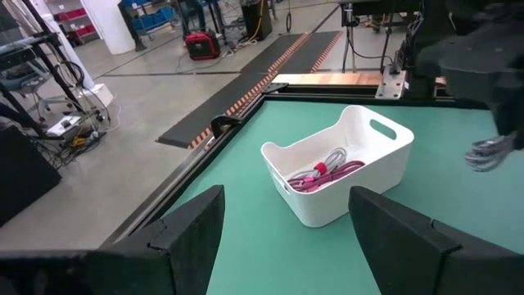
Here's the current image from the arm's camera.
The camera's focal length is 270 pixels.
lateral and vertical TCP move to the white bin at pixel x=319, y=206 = 0.06 m to the right; 0.14 m down
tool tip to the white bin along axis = 0.22 m
